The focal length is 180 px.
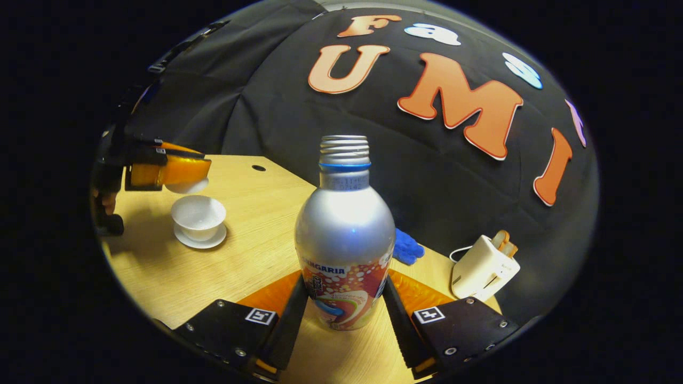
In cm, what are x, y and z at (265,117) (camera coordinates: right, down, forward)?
(-32.3, -37.4, 59.4)

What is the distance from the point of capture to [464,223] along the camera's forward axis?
0.407 meters

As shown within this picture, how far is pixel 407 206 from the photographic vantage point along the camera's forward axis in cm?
48.2

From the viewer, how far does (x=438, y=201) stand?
17.01 inches

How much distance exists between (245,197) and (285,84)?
0.531 meters

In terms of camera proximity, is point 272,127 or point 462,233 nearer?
point 462,233

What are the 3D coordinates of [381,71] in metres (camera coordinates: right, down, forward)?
(0.118, -0.433, 0.382)

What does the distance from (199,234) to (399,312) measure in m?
0.253

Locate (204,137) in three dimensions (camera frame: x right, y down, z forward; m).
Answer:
(-0.678, -0.327, 0.588)

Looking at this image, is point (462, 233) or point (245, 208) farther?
point (462, 233)

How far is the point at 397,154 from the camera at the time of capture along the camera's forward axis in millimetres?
449

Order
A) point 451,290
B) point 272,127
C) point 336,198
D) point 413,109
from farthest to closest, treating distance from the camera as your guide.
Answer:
1. point 272,127
2. point 413,109
3. point 451,290
4. point 336,198

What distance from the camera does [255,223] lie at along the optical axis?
292mm

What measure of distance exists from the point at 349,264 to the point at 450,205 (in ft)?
1.475

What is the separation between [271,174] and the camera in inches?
22.15

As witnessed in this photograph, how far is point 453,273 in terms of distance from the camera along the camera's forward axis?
1.172ft

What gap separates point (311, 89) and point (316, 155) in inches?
11.18

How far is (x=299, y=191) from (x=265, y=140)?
340mm

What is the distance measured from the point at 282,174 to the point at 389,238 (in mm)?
573

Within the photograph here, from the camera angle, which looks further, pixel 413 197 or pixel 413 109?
pixel 413 197

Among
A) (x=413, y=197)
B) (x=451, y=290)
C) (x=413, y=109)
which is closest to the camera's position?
(x=451, y=290)

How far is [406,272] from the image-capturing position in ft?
1.117

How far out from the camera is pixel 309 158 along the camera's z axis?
1.965 feet
